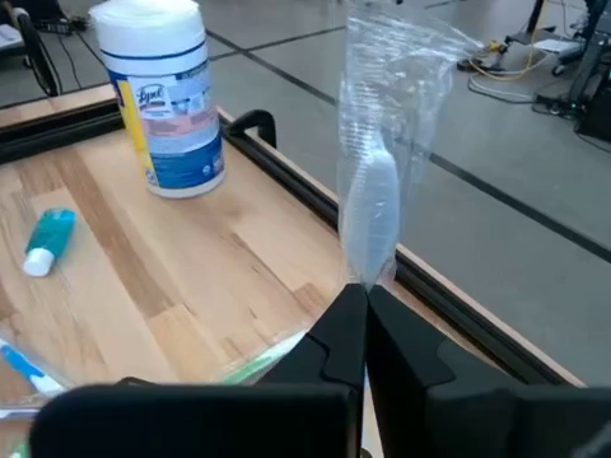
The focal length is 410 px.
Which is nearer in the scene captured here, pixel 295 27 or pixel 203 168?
pixel 203 168

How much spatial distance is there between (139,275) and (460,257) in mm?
1459

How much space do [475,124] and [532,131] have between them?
0.337m

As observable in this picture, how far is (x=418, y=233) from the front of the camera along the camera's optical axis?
69.90 inches

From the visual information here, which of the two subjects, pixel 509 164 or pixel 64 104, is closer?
pixel 64 104

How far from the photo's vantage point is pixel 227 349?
0.378 meters

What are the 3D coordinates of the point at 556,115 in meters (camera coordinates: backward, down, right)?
(-2.592, -0.737, 1.628)

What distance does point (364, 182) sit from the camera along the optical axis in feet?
0.312

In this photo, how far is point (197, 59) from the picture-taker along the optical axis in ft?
1.461

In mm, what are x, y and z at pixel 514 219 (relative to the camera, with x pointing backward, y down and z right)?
(-1833, -43, 952)

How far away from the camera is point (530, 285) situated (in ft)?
5.059

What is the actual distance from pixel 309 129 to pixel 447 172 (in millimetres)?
834

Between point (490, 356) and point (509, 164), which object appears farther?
point (509, 164)

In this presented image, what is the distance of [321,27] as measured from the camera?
12.560 ft

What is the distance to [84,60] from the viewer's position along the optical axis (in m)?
3.145

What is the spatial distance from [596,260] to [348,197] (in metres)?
1.951

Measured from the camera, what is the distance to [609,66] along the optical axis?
2.222m
